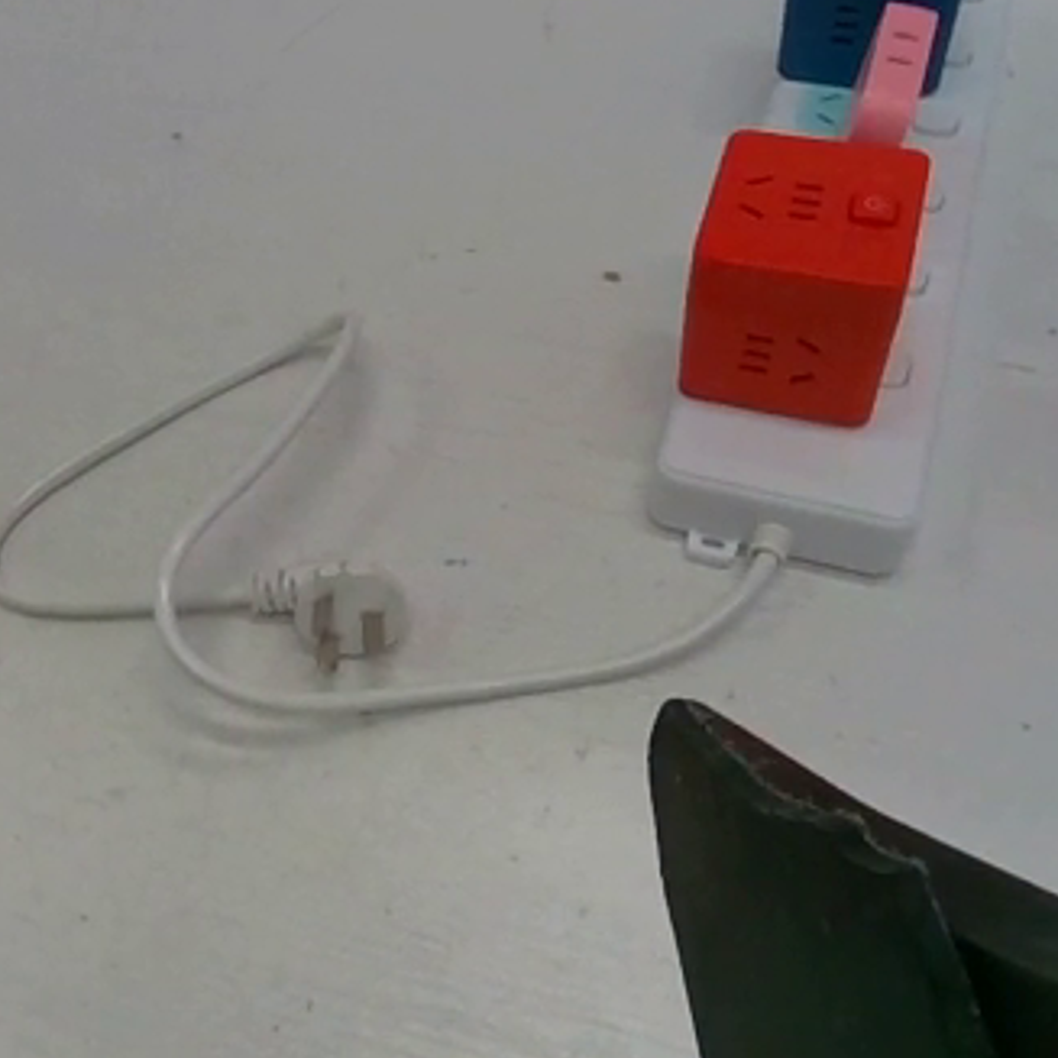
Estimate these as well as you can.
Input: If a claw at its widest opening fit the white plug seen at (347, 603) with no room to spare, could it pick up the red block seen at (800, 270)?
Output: No.
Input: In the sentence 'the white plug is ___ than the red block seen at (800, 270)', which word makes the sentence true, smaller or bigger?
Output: Smaller.
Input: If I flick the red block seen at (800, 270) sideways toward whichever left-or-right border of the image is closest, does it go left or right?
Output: Right.
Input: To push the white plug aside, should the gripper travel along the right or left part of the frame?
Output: Left.
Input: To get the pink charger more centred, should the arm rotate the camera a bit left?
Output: No.
